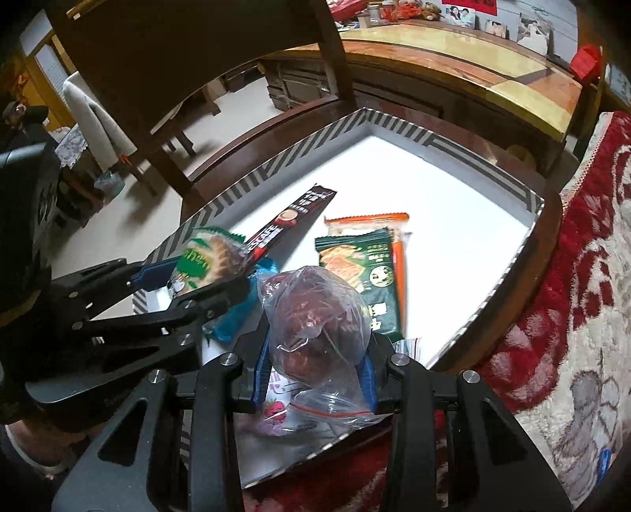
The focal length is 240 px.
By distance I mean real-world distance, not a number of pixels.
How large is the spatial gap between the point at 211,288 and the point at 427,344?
137 millimetres

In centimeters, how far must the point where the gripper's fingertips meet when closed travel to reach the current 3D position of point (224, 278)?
5.9

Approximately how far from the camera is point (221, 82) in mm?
1744

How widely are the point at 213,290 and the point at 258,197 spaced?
0.475 ft

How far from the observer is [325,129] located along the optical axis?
236 mm

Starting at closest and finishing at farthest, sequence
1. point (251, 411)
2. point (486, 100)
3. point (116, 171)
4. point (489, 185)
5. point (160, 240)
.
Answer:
1. point (251, 411)
2. point (489, 185)
3. point (486, 100)
4. point (160, 240)
5. point (116, 171)

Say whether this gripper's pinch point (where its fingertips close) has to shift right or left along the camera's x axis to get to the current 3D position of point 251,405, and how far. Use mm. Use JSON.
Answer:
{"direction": "left", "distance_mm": 20}

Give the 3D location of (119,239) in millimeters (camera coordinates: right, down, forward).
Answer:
(-1100, -103, 1063)

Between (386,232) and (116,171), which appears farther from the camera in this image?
(116,171)

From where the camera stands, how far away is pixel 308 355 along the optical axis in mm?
87

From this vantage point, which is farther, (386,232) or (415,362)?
(386,232)

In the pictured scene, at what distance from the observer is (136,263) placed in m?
0.140

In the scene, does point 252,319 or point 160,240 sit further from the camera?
point 160,240

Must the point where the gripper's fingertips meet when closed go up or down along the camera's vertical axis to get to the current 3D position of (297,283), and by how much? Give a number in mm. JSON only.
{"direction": "up", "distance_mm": 26}

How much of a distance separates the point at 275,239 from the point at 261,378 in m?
0.128

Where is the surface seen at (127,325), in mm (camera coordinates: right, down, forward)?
(-81, 30, 81)

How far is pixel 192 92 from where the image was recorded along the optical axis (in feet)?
0.805

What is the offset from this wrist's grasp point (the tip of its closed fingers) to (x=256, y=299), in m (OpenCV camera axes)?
(-0.045, -0.004, 0.054)

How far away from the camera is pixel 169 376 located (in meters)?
0.064

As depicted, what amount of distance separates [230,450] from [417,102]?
670 millimetres

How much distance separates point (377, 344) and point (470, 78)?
20.05 inches

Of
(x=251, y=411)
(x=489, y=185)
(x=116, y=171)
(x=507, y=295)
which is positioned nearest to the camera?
(x=251, y=411)

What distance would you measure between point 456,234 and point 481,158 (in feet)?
0.244

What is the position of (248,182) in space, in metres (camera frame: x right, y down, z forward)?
(-0.064, -0.075, 0.228)

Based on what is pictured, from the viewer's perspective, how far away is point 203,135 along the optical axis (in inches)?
55.78

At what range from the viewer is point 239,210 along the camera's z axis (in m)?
0.241

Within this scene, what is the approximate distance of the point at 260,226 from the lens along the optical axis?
0.231m
